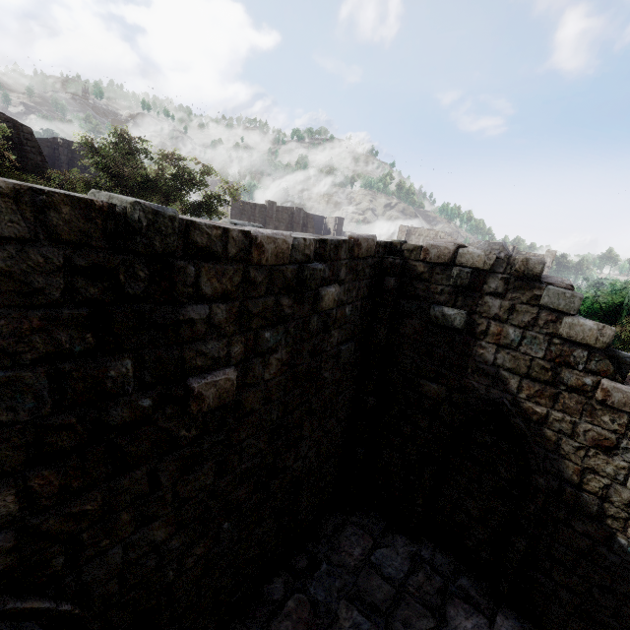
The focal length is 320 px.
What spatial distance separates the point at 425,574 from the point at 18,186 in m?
9.22

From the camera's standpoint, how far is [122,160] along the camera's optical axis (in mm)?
22234

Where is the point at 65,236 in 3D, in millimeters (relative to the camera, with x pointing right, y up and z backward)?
(-1632, 512, -2061)

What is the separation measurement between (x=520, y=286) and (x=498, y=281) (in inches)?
14.4

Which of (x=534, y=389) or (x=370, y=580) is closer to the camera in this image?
(x=534, y=389)

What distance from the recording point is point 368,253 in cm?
581

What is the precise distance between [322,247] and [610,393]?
5.33 m

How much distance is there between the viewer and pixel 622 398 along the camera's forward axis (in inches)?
202

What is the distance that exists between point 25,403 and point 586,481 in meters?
7.97

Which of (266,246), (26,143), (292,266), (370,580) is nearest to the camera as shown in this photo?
(266,246)

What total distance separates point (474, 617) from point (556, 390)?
4870 mm

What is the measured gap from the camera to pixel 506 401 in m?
6.02

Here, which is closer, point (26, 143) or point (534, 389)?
point (534, 389)

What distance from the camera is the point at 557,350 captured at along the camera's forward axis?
557cm

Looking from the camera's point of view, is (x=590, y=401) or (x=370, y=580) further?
(x=370, y=580)

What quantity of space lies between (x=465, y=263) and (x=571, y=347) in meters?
2.30

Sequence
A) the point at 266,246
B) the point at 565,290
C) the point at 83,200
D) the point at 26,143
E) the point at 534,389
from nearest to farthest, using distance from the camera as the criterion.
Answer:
the point at 83,200
the point at 266,246
the point at 565,290
the point at 534,389
the point at 26,143

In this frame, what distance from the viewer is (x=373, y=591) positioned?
21.3ft

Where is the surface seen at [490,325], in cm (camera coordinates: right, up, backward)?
(341, -20, -611)

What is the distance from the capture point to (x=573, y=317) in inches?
211

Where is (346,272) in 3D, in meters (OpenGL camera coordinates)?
(0.55, 0.74, -5.42)

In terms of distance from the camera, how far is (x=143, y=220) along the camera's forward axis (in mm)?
2318

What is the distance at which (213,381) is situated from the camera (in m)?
3.39
